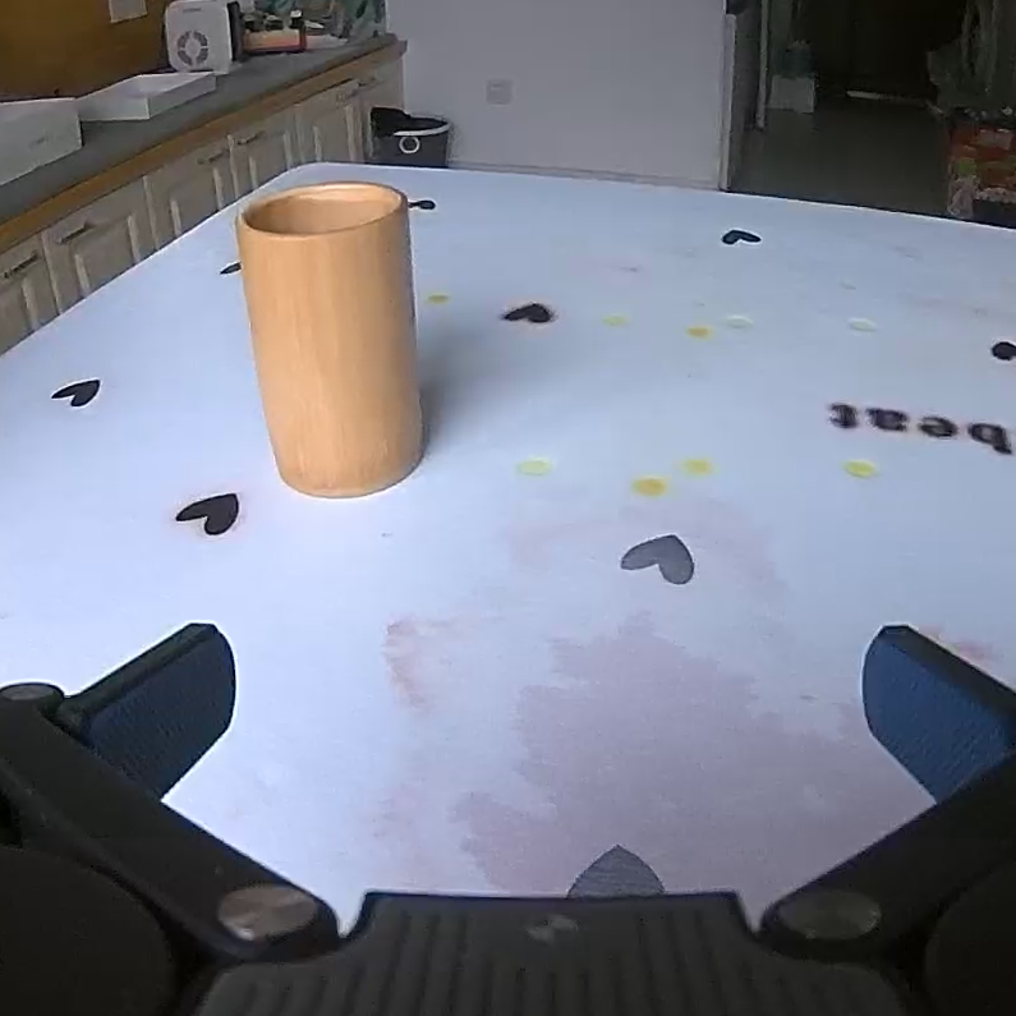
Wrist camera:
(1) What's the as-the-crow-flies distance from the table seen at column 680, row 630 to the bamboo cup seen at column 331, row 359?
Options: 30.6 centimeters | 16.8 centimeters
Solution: 16.8 centimeters
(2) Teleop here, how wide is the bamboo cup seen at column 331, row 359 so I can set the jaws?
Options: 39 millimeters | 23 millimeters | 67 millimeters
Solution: 67 millimeters
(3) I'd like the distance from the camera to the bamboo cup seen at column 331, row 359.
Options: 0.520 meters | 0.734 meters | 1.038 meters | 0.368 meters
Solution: 0.368 meters
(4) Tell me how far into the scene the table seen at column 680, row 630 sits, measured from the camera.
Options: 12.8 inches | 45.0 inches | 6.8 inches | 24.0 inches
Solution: 12.8 inches
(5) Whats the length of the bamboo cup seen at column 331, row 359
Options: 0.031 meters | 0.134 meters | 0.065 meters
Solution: 0.134 meters
